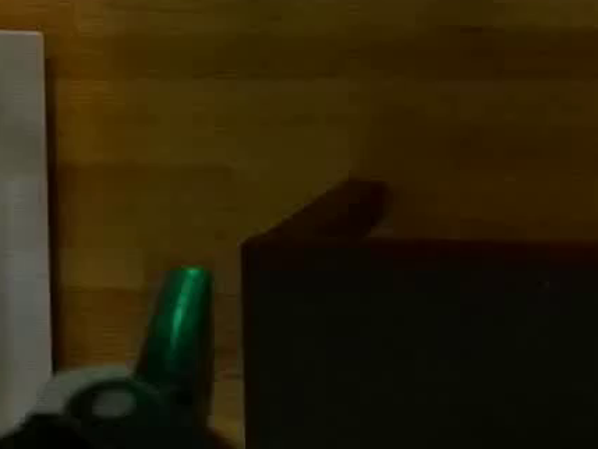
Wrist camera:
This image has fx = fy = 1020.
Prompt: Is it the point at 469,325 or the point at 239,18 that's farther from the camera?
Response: point at 239,18

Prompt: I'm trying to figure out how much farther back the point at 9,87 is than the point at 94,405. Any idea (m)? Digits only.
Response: 1.18

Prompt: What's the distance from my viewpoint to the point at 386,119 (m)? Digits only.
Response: 1.32

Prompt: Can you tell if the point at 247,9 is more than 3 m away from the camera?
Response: no

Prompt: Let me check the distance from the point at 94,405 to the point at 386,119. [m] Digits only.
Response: 1.22

